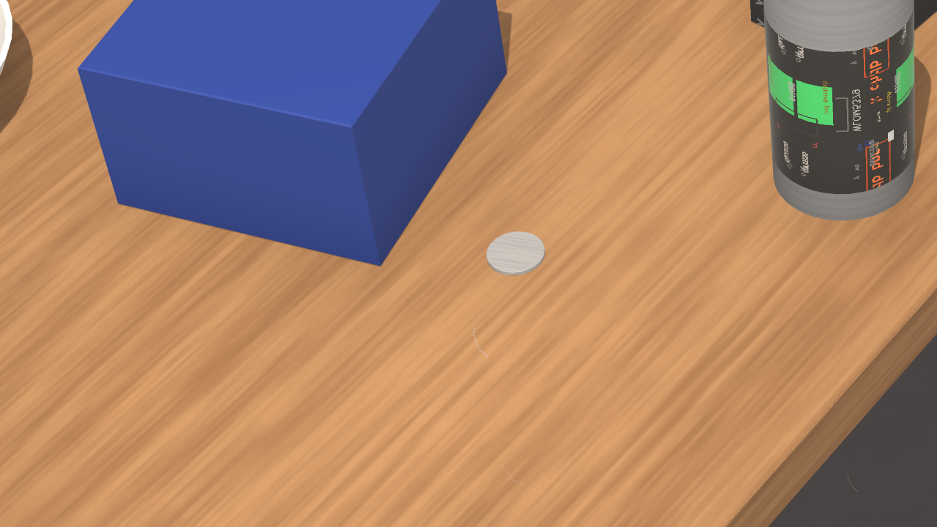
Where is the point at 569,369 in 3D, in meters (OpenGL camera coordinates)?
(0.040, -0.042, -1.002)

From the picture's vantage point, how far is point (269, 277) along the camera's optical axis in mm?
1062

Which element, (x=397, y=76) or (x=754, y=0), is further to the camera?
(x=754, y=0)

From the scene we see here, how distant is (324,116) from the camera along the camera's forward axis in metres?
1.010

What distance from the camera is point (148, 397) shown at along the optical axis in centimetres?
102.0

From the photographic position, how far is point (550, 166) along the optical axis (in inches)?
42.89

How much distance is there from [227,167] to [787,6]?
243 mm

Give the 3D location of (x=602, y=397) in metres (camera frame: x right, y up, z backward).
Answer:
(0.052, -0.052, -0.989)

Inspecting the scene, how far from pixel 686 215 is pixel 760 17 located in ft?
0.412

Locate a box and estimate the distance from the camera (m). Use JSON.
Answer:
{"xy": [291, 111], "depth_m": 1.014}

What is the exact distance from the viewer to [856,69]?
0.987 metres

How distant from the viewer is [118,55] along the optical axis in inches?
41.52

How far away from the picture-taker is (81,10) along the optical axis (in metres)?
1.211

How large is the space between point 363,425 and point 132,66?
182 millimetres

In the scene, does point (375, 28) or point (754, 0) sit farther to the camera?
point (754, 0)

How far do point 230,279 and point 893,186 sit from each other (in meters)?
0.278

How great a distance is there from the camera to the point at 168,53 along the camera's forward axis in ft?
3.448

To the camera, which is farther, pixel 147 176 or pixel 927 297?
pixel 147 176
